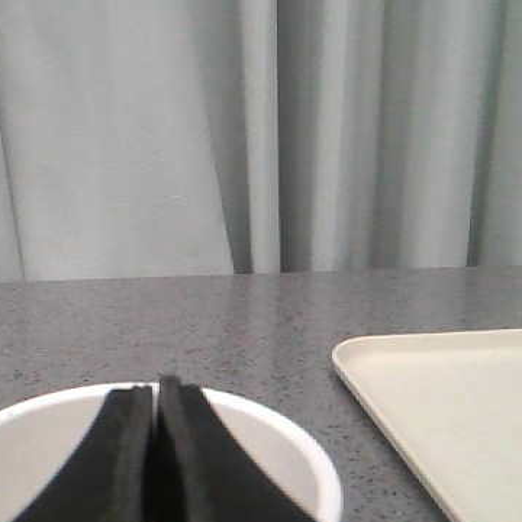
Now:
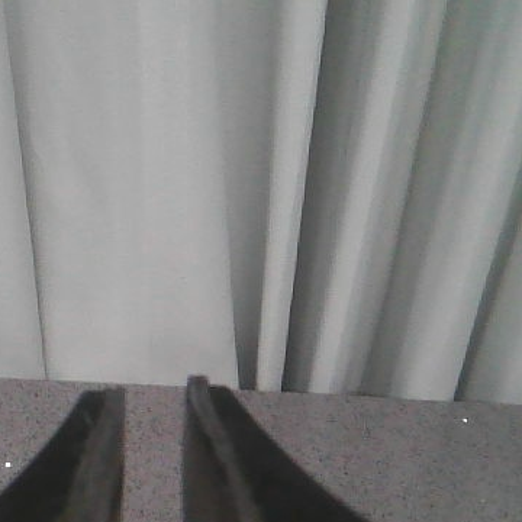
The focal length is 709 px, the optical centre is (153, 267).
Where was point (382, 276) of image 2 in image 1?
[369, 142]
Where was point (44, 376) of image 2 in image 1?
[21, 278]
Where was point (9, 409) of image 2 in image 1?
out of view
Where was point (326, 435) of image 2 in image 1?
[336, 295]
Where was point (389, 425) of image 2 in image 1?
[401, 285]
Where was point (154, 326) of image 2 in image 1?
[136, 209]
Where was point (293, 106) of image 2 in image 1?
out of view
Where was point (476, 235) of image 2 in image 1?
[458, 67]
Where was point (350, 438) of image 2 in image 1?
[361, 294]
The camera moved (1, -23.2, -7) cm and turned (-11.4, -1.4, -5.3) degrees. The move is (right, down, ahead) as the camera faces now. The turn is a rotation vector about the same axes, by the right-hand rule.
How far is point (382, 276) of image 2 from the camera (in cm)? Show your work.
Match in image 1: (369, 142)
Lens distortion: small
Corrected for the turn = (369, 142) rotated by (11.4, 1.4, 5.3) degrees = (419, 11)
Shift in y = 11 - 276 = -265 px
Pixels from centre = 11 - 267 = -256 px
Depth = (focal length · move down - pixels from centre · move ahead) / shift = (709 · (-23.2) - (-256) · (-7)) / (-265) = (-16448.8 - 1792) / (-265) = -18240.8 / (-265) = 68.8 cm
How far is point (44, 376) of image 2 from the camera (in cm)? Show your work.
Match in image 1: (21, 278)
Lens distortion: small
Corrected for the turn = (21, 278) rotated by (11.4, 1.4, 5.3) degrees = (43, 124)
Shift in y = 124 - 376 = -252 px
Pixels from centre = 124 - 267 = -143 px
Depth = (focal length · move down - pixels from centre · move ahead) / shift = (709 · (-23.2) - (-143) · (-7)) / (-252) = (-16448.8 - 1001) / (-252) = -17449.8 / (-252) = 69.2 cm
